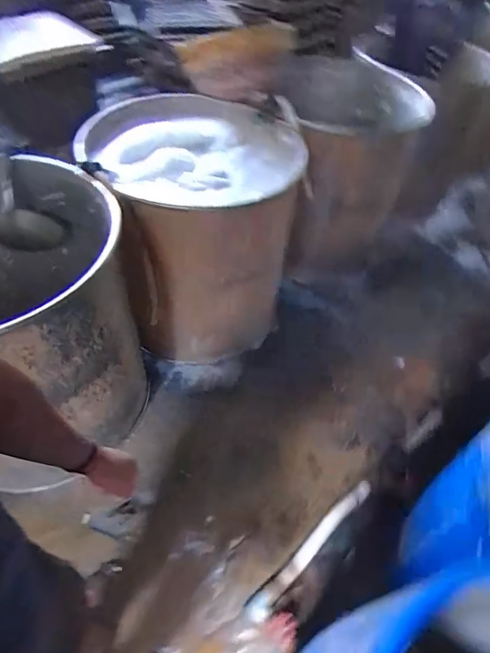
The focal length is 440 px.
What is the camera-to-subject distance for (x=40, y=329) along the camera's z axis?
1050 mm

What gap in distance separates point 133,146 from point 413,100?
1.354 meters

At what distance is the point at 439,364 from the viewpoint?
1.989 m

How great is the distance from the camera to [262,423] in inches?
74.95

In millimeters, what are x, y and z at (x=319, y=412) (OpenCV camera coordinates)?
(336, 384, 1971)

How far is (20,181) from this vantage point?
1.480m

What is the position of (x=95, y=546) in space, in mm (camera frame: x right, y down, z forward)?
(-486, 716, 1428)

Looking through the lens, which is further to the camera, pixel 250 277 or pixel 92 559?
pixel 250 277

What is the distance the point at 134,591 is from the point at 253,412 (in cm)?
81.9

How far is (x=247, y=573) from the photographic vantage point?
1.396 m

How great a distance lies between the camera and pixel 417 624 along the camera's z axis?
986 millimetres

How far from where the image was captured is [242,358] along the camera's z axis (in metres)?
2.045

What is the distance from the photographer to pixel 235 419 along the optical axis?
6.226 feet

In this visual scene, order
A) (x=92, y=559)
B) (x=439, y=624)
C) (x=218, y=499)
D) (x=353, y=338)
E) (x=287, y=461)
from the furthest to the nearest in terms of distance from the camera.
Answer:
(x=353, y=338) → (x=287, y=461) → (x=218, y=499) → (x=92, y=559) → (x=439, y=624)

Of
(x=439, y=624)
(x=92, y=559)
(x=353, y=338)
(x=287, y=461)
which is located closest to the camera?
(x=439, y=624)

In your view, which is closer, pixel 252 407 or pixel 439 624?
pixel 439 624

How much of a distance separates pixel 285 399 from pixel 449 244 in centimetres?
143.0

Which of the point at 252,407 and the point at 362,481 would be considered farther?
the point at 252,407

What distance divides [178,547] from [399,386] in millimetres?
1179

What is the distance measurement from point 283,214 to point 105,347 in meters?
0.785

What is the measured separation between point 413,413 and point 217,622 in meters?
1.162

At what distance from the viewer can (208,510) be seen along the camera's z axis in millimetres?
1572

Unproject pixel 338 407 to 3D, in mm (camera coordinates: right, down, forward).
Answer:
(424, 369, 1995)
